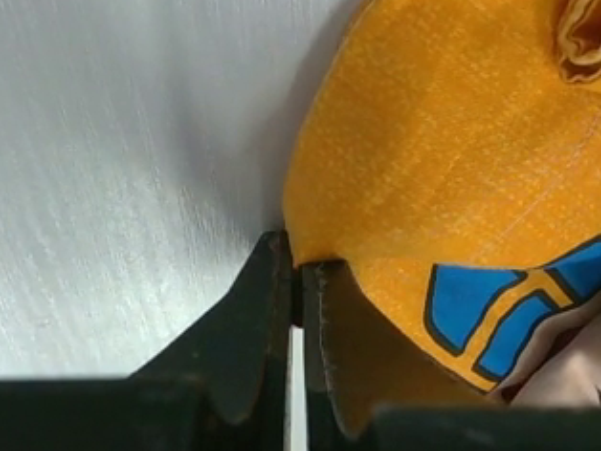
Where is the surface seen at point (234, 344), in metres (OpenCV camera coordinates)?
(-0.008, 0.014, 0.090)

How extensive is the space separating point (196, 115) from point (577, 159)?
0.071 m

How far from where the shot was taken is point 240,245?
0.465 feet

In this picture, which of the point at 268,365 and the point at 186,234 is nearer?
the point at 268,365

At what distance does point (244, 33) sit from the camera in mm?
109

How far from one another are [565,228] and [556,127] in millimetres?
25

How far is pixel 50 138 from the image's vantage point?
113 mm

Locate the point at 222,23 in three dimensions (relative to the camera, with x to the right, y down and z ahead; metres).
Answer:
(-0.011, -0.030, 0.107)

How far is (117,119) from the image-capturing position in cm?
11.4

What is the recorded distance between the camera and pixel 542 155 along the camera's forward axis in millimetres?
136

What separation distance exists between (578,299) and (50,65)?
12.1cm

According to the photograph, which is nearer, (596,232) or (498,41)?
(498,41)

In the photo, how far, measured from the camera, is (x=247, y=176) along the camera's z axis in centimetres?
13.0

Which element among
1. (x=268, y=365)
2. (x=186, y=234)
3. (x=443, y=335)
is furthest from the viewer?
(x=443, y=335)

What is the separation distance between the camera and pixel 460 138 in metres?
0.128

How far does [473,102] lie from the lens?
0.125 metres

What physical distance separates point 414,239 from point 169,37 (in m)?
0.059

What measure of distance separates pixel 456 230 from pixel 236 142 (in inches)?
1.78

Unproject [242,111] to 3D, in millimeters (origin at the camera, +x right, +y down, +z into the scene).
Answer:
(-9, -18, 119)

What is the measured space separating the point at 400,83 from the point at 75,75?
51 millimetres

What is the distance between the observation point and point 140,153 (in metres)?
0.120

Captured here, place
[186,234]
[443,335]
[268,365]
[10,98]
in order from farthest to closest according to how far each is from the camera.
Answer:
1. [443,335]
2. [186,234]
3. [10,98]
4. [268,365]

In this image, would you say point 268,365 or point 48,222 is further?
point 48,222
